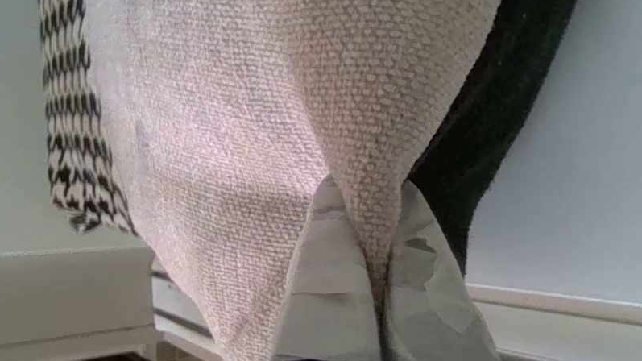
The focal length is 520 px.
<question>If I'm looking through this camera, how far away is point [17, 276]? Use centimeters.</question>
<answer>48.5 centimeters.</answer>
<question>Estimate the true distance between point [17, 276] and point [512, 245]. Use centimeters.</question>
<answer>46.5 centimeters.</answer>
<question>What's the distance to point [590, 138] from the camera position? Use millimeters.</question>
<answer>186 millimeters.</answer>
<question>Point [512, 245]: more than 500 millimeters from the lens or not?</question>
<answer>No.</answer>
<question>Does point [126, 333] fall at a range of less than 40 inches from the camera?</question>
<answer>Yes.</answer>
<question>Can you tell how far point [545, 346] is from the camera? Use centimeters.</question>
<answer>20.0 centimeters.</answer>
